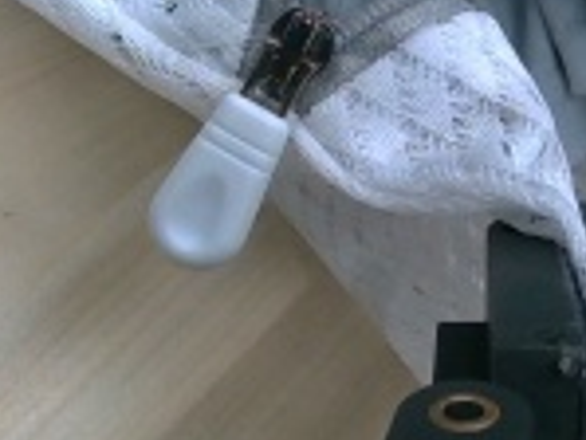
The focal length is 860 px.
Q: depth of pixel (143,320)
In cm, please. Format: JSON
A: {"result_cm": 14.8}
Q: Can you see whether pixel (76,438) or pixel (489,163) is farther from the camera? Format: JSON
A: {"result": "pixel (76,438)"}
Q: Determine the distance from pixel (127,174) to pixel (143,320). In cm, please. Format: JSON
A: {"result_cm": 2.8}
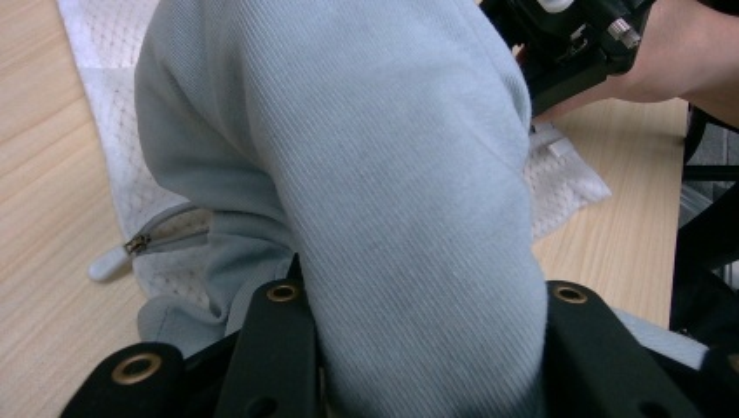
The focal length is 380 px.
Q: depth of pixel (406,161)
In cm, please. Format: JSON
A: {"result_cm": 7.1}
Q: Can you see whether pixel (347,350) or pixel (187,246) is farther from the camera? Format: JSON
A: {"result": "pixel (187,246)"}
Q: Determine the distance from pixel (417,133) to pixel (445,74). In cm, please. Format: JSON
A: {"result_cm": 1.6}
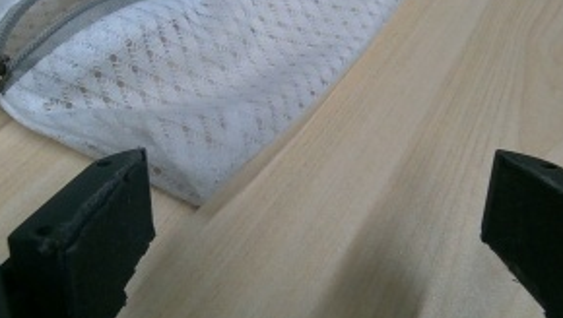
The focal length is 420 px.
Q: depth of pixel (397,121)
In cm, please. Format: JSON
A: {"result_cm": 14.1}
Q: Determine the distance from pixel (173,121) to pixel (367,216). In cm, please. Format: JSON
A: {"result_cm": 6.6}
